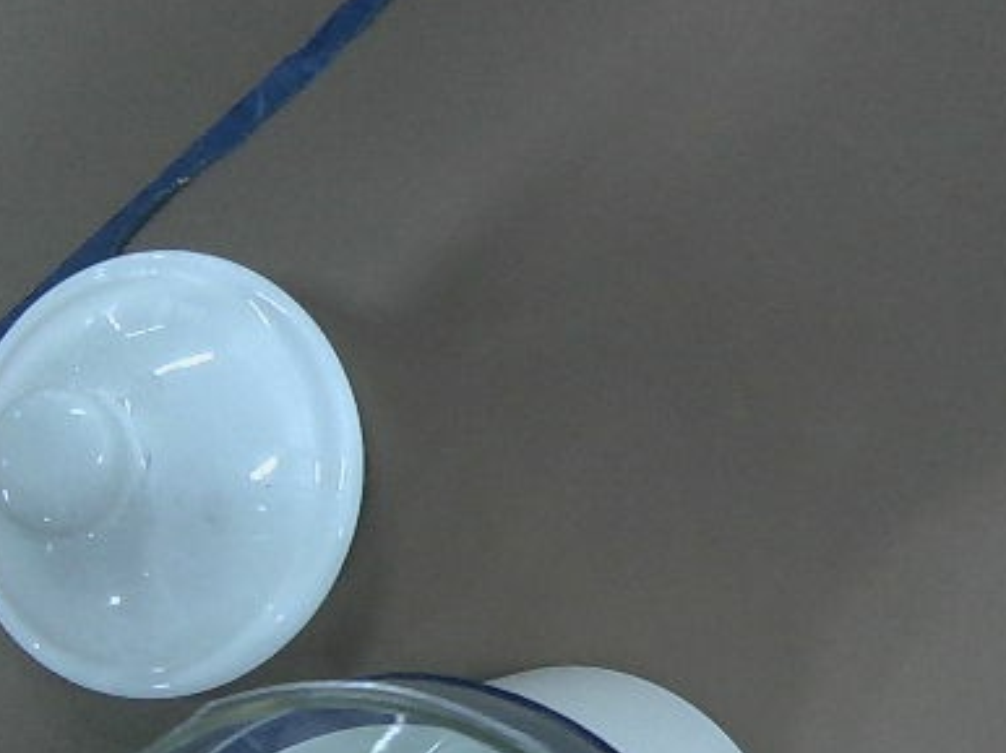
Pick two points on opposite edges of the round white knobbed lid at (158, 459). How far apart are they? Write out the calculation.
Actual span ≈ 10.4 cm
Edges: (158, 251), (158, 696)
Span in pixels = 696 - 251 = 445 px
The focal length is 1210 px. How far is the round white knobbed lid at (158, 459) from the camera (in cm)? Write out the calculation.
Depth = focal length * actual span / span in pixels = 1210 * 10.4 / 445 = 28.3 cm
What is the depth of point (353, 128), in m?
0.299
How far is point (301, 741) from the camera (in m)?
0.199
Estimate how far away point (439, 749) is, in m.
0.193
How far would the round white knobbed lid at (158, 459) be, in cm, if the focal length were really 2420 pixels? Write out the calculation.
Depth = focal length * actual span / span in pixels = 2420 * 10.4 / 445 = 56.6 cm
